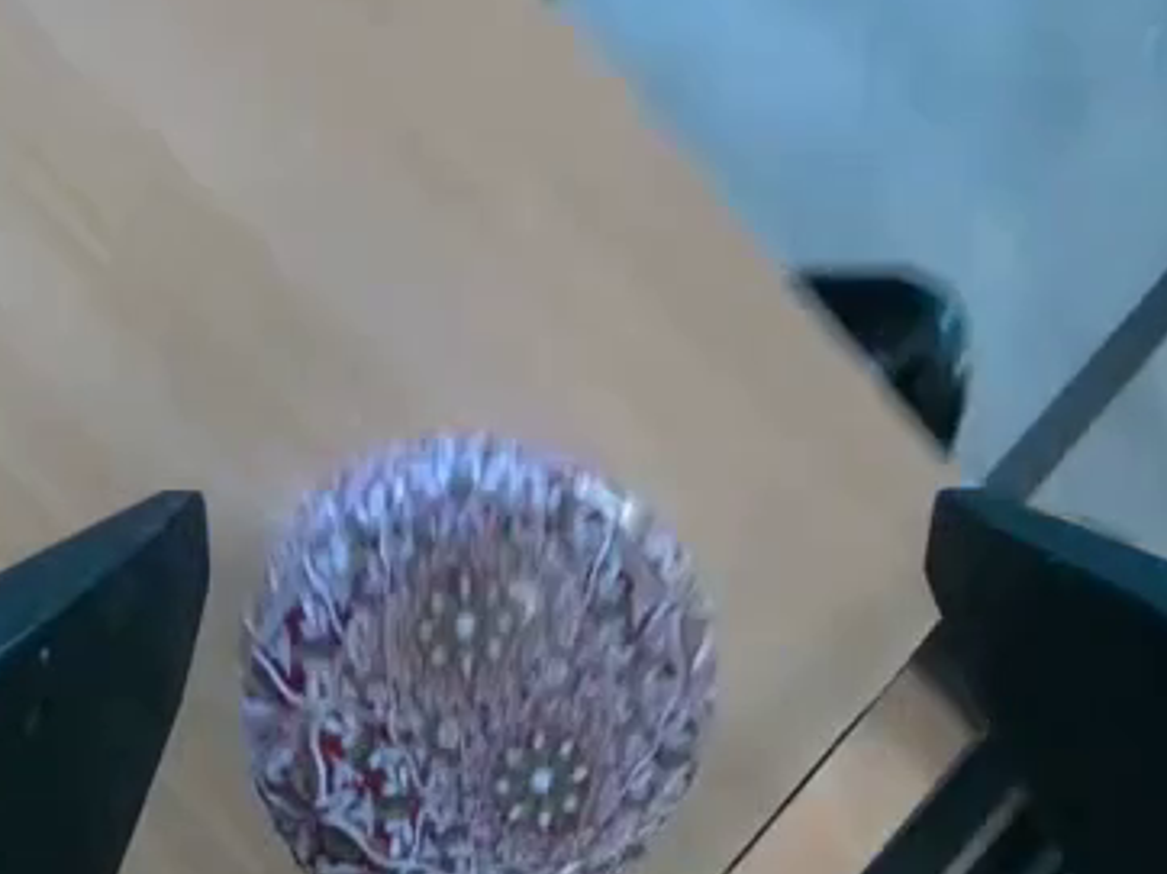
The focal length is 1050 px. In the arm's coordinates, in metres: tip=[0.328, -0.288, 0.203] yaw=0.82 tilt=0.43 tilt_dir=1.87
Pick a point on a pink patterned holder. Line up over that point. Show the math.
Pink patterned holder: at (494, 740)
Spot straight below the gripper: (476, 472)
Offset right in the image ≈ -0.008 m
Offset up in the image ≈ -0.025 m
Image right, in the arm's axes = (cos(yaw), sin(yaw)) = (cos(0.82), sin(0.82)) = (0.682, 0.731)
Image up, in the arm's axes = (-sin(yaw), cos(yaw)) = (-0.731, 0.682)
Move = offset right * image right + offset up * image up = -0.008 * (0.682, 0.731) + (-0.025) * (-0.731, 0.682) = (0.013, -0.023) m
Target = tip + move = (0.328, -0.288) + (0.013, -0.023) = (0.341, -0.311) m
Length of the move = sqrt(0.013^2 + (-0.023)^2) = 0.026 m
Already lined up (within 0.02 m)? 0.026 >= 0.02, so no
